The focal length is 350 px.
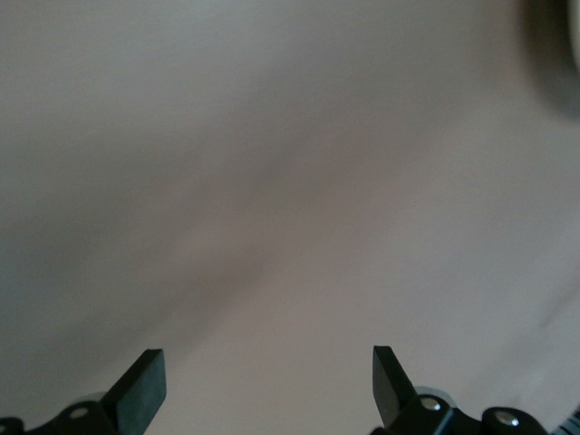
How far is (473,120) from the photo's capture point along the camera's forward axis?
32.2 centimetres

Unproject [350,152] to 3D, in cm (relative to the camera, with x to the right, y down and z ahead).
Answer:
(4.6, -5.5, 27.9)

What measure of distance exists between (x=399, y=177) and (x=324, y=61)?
0.119 m

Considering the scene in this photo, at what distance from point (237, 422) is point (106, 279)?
0.615ft

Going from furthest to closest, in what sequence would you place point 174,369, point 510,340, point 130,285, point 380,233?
point 510,340, point 380,233, point 174,369, point 130,285

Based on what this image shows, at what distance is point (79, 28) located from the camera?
0.610 feet

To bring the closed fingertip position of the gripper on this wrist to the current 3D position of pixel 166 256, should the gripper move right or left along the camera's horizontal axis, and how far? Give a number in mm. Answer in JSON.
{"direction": "left", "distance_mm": 78}

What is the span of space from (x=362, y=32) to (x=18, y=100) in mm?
219

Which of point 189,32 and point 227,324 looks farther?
point 227,324

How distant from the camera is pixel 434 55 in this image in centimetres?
28.3

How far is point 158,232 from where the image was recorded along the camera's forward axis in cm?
23.7

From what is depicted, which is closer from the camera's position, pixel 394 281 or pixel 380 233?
pixel 380 233

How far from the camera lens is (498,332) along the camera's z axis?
464mm

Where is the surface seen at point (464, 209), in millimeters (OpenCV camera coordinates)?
(175, -12, 357)

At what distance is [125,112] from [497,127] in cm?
32.8

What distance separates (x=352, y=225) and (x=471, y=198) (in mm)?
143

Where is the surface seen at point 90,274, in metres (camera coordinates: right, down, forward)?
(-0.132, 0.034, 0.227)

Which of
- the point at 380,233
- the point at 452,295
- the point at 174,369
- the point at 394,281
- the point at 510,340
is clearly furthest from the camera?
the point at 510,340

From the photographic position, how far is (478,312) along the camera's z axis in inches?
16.84

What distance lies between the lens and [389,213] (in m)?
0.317

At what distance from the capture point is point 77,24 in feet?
0.607

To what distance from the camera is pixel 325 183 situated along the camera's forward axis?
0.917 feet

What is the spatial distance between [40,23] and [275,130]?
14.1 centimetres

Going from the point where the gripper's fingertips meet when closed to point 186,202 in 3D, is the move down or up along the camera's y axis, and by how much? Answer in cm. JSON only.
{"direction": "up", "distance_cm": 7.5}

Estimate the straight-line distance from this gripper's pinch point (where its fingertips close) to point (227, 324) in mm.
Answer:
128

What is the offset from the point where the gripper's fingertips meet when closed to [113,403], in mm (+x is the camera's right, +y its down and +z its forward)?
(-48, -3, -51)

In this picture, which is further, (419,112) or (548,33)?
(548,33)
